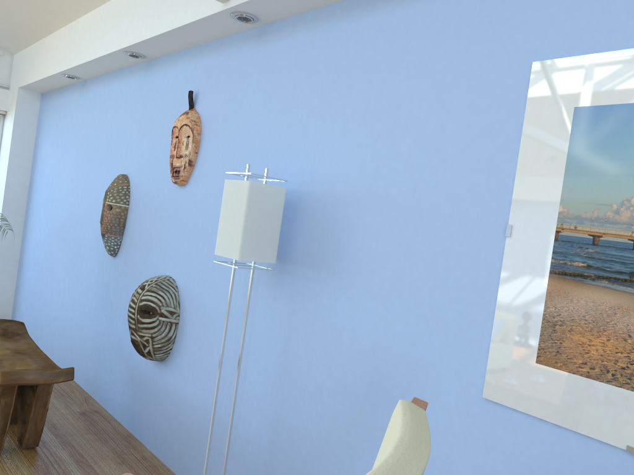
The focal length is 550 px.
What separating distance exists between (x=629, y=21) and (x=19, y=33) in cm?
487

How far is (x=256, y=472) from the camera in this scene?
2251 millimetres

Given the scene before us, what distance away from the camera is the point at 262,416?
226 cm

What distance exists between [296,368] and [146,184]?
5.62 ft

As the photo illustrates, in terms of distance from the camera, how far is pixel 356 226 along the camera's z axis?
1961 millimetres

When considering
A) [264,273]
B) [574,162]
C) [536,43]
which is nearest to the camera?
[574,162]

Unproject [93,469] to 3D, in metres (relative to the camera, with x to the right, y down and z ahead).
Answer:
(-1.08, 1.12, 2.66)

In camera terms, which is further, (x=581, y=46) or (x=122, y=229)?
(x=122, y=229)

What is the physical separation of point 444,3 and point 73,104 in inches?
143

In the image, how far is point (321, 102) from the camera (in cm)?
217

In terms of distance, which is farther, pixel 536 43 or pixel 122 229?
pixel 122 229

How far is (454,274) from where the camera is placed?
1.64 m

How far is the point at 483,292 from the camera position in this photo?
1562mm

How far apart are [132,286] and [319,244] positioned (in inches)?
65.6

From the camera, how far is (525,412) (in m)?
1.43

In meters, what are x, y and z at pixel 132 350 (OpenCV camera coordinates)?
(-1.08, 0.66, 3.22)

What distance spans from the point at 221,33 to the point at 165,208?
99cm

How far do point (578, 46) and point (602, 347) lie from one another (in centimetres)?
77

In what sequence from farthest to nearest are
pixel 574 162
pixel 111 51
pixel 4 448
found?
1. pixel 111 51
2. pixel 4 448
3. pixel 574 162

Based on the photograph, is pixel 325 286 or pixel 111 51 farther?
pixel 111 51

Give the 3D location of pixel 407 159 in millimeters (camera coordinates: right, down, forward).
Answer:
(298, -259, 1817)

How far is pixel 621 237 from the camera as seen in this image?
130 cm

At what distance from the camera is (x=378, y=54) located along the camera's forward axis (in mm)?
1960
